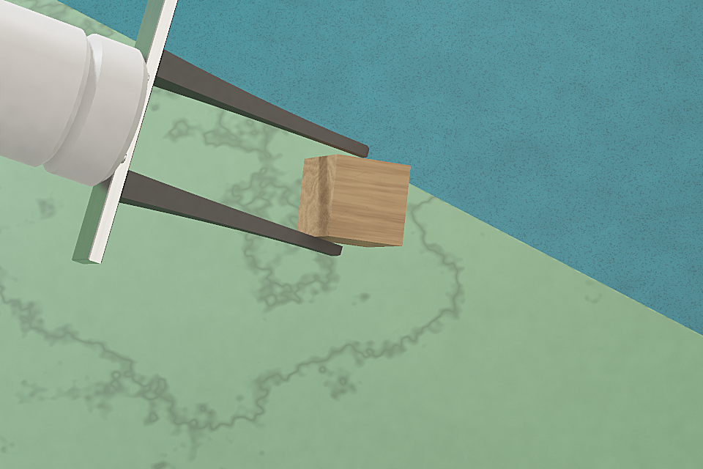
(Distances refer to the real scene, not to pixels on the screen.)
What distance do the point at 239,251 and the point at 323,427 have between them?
11.7cm

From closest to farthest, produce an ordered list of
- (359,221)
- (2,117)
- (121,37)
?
1. (2,117)
2. (359,221)
3. (121,37)

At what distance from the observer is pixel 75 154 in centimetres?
80.8

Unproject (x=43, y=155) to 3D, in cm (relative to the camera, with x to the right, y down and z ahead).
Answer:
(-12.4, -3.2, 80.9)

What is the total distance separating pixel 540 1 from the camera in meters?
2.163

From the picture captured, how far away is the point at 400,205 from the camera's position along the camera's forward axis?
872mm

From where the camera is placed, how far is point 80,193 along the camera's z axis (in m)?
1.101

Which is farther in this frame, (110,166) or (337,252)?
(337,252)

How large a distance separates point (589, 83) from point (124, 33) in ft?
1.636

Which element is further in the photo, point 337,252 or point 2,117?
point 337,252

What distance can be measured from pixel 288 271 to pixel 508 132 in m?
1.022

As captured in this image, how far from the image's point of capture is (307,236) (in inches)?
34.20

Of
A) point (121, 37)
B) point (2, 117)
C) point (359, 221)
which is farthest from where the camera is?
point (121, 37)

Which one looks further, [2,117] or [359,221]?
[359,221]

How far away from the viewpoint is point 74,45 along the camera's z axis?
80.5 centimetres

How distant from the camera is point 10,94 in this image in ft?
2.587

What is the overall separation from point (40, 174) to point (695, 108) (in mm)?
1101

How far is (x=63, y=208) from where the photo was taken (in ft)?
3.593

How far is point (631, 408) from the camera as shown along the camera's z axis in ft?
3.318

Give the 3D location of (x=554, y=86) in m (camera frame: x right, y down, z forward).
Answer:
(0.211, -0.154, 2.095)

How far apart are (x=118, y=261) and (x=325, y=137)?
0.777ft

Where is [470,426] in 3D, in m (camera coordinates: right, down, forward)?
(0.060, 0.096, 1.008)

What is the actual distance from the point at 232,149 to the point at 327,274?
0.100m
